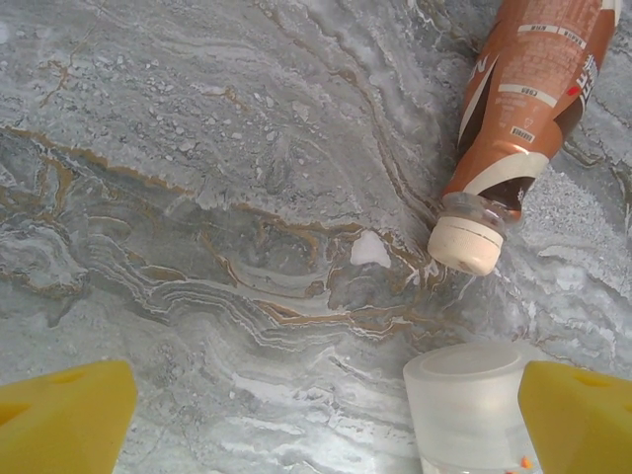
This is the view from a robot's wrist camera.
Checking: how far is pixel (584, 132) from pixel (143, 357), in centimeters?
Around 28.7 centimeters.
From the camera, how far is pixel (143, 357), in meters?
Around 0.150 meters.
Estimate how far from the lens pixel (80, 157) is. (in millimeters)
Around 153 millimeters.
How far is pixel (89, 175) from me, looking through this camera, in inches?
Around 6.0 inches.
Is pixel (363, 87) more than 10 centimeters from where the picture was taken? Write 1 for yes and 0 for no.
1
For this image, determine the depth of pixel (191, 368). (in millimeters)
Around 155 millimeters.
